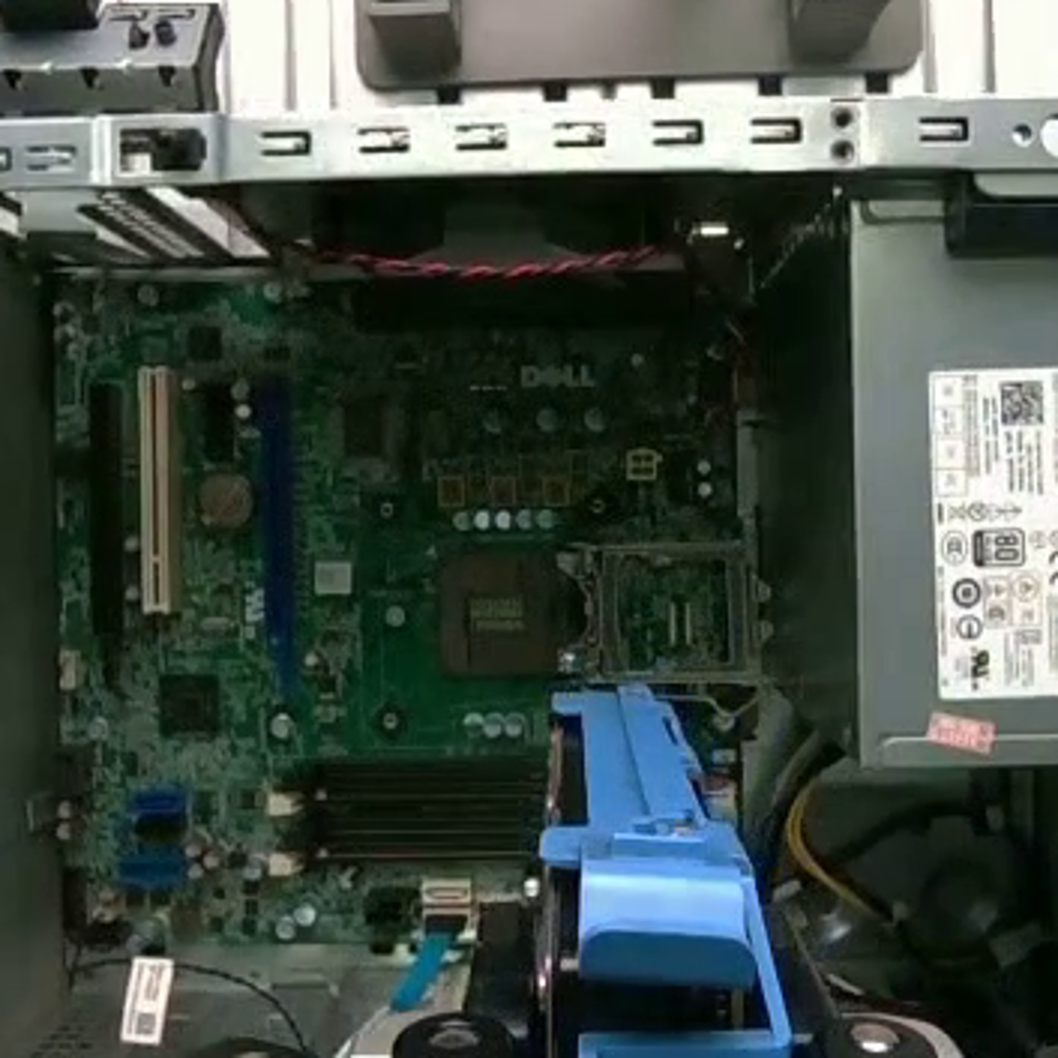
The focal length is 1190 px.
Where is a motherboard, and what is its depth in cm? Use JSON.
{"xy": [358, 534], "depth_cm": 42.2}
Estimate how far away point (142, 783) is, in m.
0.422
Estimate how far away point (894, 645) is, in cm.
28.0
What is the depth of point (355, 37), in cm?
44.2
